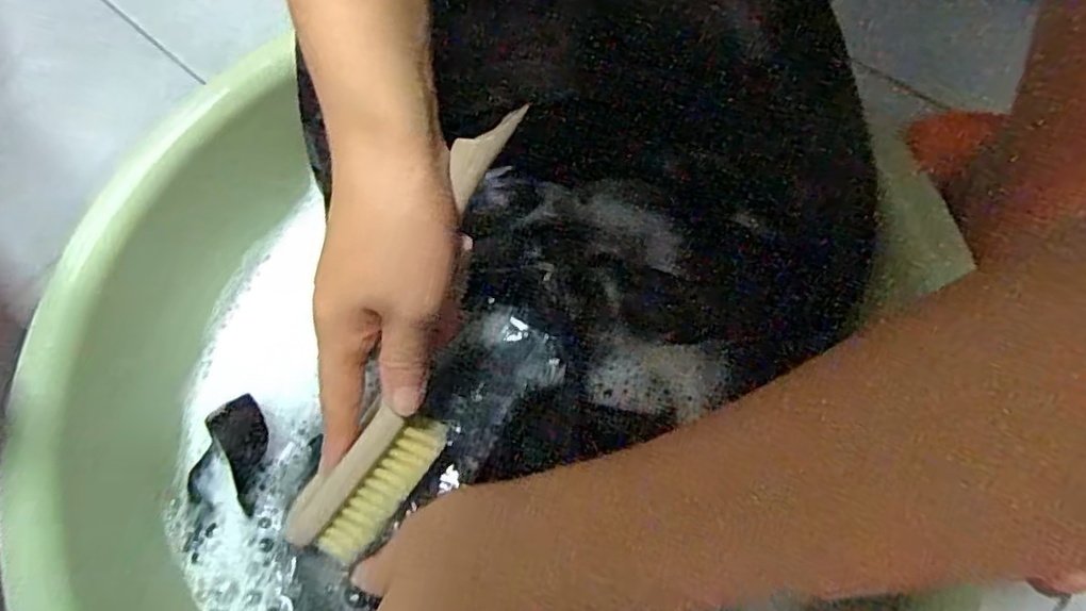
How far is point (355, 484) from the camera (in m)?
0.294
